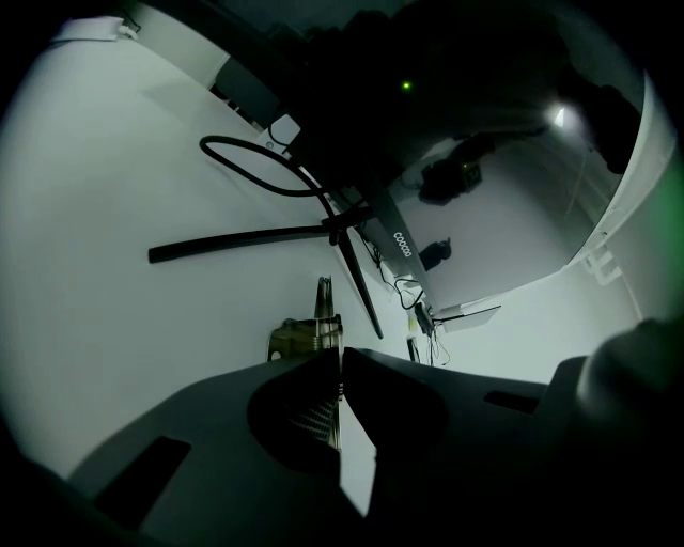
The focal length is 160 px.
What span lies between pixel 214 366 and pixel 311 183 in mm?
161

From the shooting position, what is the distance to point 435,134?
69mm

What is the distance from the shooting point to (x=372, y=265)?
401 millimetres

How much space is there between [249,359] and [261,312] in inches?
1.51

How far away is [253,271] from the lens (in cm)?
13.1

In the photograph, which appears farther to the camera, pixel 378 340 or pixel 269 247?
pixel 378 340

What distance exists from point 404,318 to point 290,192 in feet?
1.673

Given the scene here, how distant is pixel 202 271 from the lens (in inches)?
3.70

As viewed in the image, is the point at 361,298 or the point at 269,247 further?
the point at 361,298

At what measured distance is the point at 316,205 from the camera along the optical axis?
25.0 cm

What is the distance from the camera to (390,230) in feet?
0.464

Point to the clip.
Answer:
[322, 322]

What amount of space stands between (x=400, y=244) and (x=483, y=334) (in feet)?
5.782

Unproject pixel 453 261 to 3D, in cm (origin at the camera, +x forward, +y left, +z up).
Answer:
(17.9, -14.4, 1.3)

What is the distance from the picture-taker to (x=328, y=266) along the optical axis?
0.752 ft

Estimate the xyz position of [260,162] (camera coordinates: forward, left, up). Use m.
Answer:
(0.169, 0.100, 0.137)

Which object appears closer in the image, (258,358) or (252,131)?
(258,358)

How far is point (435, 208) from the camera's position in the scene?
11.7 cm
